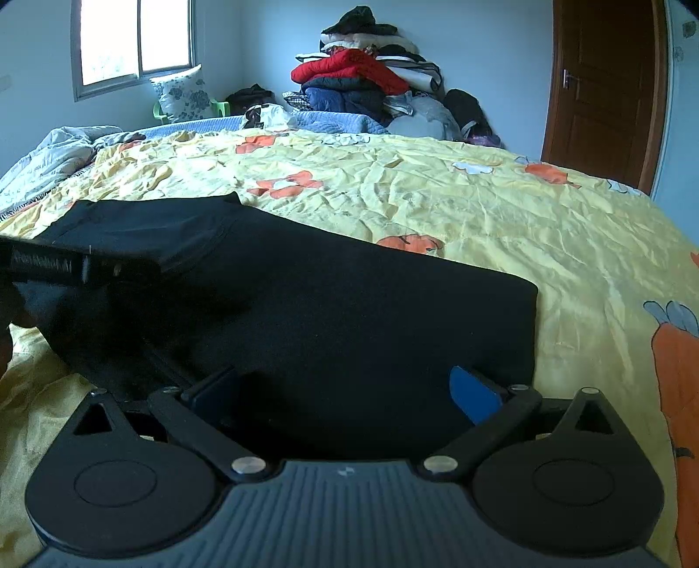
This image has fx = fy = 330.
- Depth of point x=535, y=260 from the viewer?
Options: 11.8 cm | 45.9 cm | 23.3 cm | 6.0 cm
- 23.3 cm
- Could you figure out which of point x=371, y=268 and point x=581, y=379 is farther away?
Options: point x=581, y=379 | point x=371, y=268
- point x=371, y=268
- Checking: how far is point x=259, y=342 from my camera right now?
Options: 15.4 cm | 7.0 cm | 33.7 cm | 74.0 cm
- 15.4 cm
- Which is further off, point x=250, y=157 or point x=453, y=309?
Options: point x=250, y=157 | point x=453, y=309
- point x=250, y=157
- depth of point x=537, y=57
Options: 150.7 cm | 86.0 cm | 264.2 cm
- 150.7 cm
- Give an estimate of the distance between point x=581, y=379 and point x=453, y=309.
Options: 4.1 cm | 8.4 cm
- 8.4 cm
